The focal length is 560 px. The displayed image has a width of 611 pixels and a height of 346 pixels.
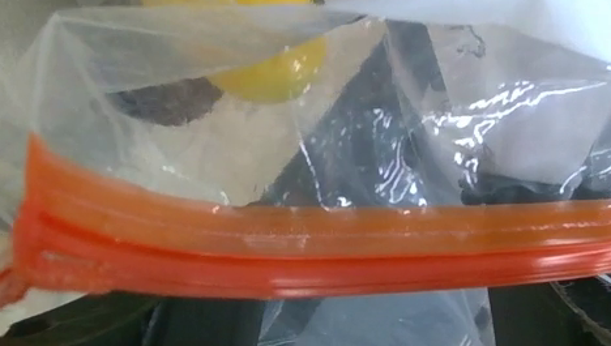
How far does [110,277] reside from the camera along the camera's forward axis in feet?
0.25

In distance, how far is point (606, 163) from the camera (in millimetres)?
89

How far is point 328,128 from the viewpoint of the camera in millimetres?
85

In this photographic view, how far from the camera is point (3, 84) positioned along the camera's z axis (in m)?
0.23

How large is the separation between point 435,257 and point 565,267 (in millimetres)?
21

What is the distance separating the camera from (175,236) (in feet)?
0.25

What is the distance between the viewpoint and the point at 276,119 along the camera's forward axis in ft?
0.28

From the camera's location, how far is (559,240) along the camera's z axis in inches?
3.08

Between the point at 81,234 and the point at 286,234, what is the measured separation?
0.082ft

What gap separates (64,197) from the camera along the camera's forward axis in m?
0.08

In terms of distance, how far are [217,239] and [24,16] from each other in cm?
19.1

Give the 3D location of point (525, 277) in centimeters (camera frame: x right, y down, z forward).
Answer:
(3.2, 1.5, 7.9)

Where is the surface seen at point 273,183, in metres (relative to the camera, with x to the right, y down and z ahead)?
(-0.004, 0.001, 0.083)

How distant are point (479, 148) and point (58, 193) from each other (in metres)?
0.06

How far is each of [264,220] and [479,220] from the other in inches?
1.20

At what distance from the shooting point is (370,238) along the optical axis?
7.7cm

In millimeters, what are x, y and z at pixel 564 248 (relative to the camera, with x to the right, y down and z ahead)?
(38, 11, 78)

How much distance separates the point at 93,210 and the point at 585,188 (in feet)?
0.24
